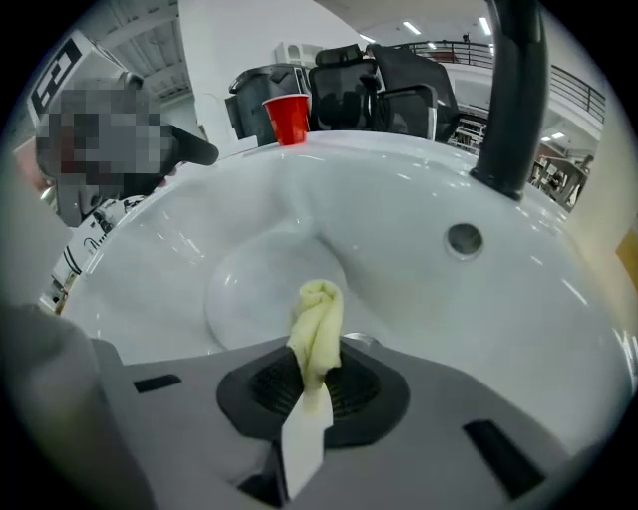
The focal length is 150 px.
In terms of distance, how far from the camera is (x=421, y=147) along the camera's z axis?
12.0cm

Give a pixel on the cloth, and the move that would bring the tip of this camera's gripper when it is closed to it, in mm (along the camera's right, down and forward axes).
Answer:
(318,320), offset (6, -13, -11)

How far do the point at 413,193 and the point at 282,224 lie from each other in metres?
0.185

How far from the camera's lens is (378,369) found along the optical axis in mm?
59

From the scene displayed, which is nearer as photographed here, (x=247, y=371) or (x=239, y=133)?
(x=247, y=371)

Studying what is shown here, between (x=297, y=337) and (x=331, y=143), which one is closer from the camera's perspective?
(x=297, y=337)

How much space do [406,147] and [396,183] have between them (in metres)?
0.078

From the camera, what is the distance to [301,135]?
0.206 m

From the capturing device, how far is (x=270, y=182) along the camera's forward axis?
202 millimetres

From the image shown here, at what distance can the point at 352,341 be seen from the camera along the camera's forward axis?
0.088 meters

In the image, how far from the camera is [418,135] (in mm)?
565

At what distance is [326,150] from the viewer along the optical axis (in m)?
0.150

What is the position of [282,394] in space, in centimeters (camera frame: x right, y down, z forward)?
(-2.1, 7.8, 6.7)

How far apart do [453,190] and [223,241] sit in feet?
0.882

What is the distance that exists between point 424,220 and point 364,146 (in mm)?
116

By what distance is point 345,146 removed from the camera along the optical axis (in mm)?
151

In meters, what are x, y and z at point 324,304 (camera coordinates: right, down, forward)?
(0.003, 0.031, 0.102)

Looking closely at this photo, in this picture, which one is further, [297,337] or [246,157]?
[246,157]
